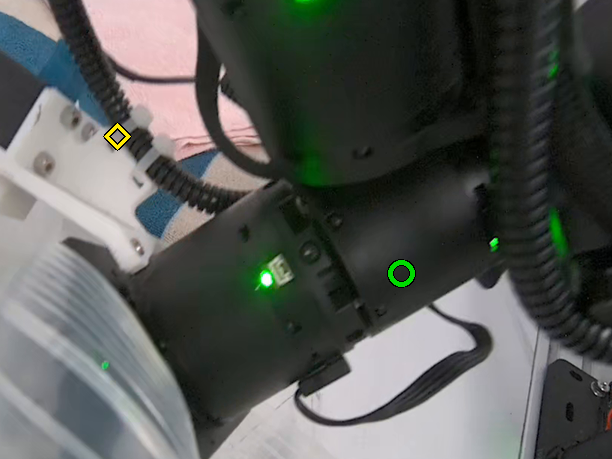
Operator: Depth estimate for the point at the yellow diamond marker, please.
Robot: 15.0 centimeters.
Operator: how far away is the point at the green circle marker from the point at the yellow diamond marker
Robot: 9.1 centimeters.
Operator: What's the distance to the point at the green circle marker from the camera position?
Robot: 13.4 centimeters.
